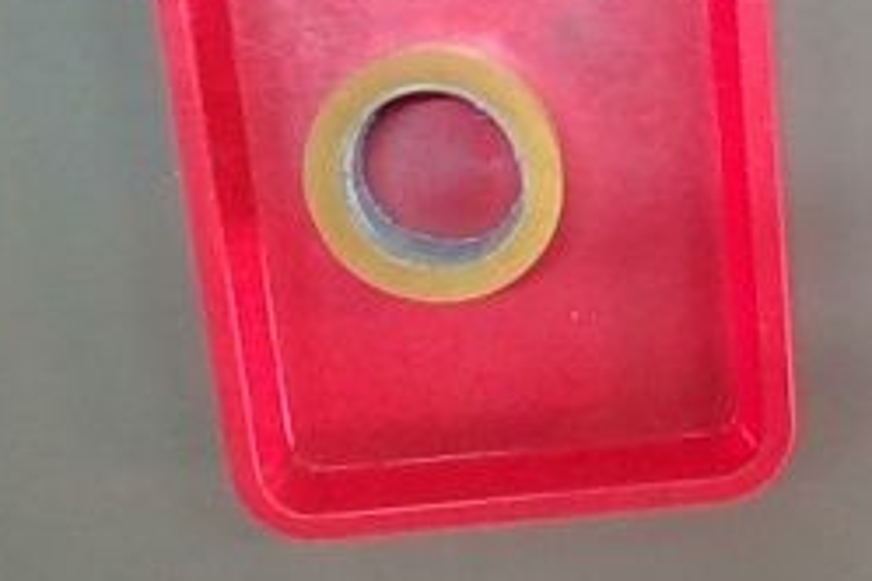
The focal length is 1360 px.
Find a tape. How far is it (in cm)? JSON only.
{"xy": [411, 264], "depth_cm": 59.9}
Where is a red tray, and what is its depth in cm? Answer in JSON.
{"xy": [453, 1], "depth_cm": 61.6}
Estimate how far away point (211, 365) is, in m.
0.65
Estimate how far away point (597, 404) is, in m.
0.66
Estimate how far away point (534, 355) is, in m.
0.65
